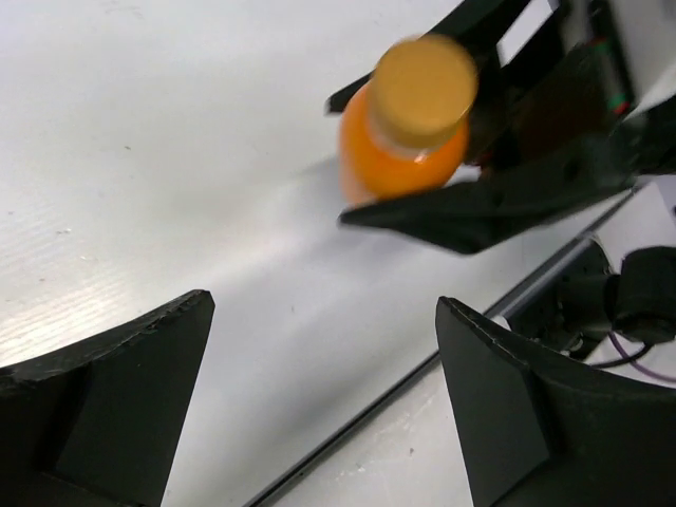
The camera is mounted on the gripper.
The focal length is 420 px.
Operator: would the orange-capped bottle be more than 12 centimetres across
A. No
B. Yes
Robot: A
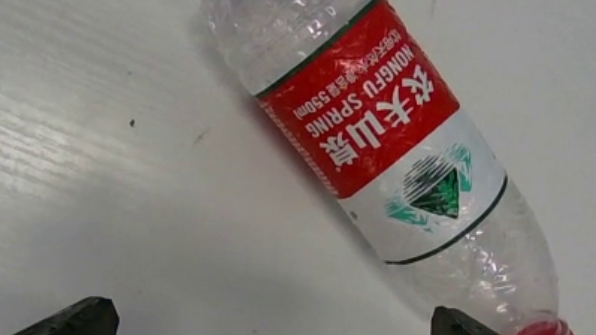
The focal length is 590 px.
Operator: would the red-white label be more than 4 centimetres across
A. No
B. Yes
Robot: B
